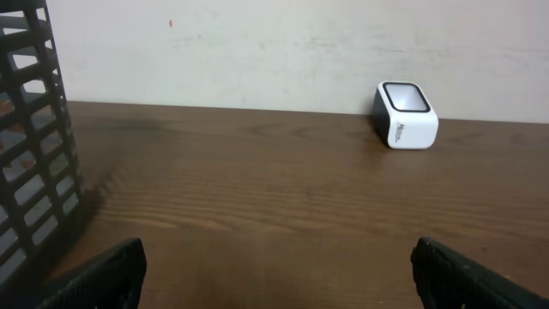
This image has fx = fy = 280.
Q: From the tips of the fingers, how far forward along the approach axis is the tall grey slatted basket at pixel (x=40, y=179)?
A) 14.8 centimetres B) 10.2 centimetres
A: A
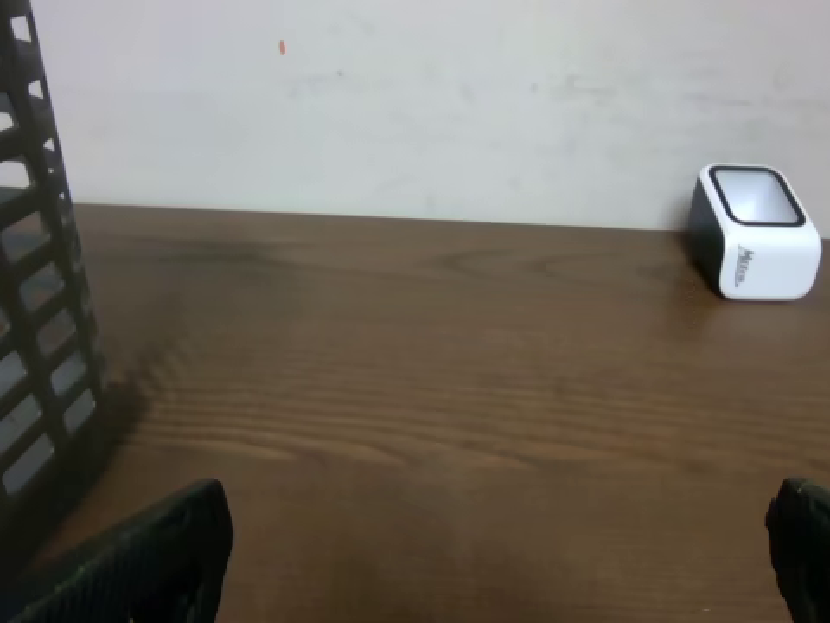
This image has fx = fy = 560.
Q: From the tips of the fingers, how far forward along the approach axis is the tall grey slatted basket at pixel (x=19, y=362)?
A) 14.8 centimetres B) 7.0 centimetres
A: A
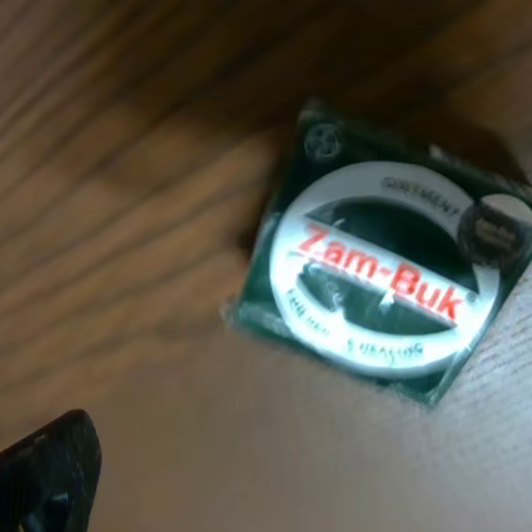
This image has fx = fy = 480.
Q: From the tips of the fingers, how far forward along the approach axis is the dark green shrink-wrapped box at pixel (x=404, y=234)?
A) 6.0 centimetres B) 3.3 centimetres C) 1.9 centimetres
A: B
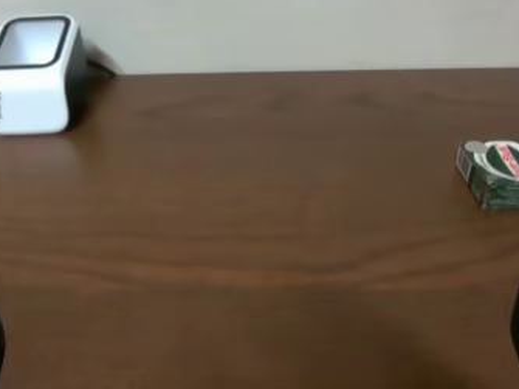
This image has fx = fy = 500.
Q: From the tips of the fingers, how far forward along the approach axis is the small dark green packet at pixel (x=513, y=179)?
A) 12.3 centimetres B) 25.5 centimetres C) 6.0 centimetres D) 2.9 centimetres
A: B
